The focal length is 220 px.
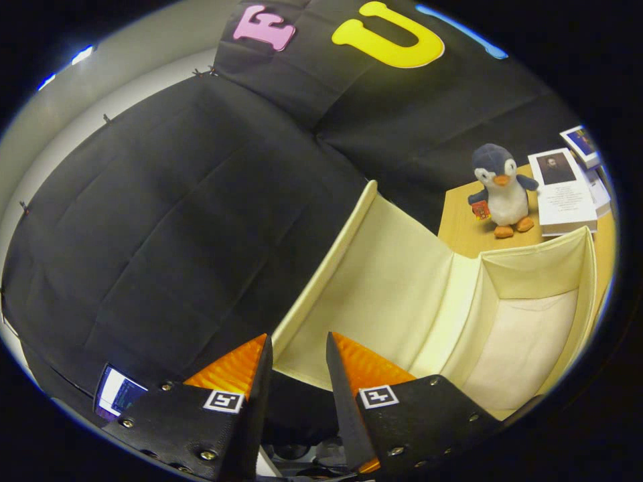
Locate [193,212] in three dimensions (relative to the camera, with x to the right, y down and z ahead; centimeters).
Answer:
(-37.6, -10.2, 56.8)

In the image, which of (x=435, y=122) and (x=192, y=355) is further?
(x=435, y=122)

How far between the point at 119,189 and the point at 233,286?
50.4cm

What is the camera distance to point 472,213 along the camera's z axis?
0.55 metres

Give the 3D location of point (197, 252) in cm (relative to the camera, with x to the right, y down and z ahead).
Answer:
(-35.5, 3.6, 56.0)

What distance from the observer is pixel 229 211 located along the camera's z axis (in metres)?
0.63

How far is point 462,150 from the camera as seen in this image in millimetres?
597

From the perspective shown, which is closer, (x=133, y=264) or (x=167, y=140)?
(x=133, y=264)

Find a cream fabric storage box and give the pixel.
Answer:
(531,341)

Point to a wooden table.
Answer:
[461, 230]

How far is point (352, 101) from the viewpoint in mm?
659

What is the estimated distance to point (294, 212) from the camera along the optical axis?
0.74 meters

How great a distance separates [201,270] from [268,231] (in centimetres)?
25.1

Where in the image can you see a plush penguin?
(500, 191)

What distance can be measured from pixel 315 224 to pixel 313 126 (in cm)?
51.5

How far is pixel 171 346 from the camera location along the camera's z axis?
0.46 m

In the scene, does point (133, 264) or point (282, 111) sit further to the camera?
point (282, 111)

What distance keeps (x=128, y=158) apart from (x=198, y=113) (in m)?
0.33

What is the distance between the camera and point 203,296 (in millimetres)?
548

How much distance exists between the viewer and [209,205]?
0.60m

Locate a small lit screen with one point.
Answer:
[119, 395]
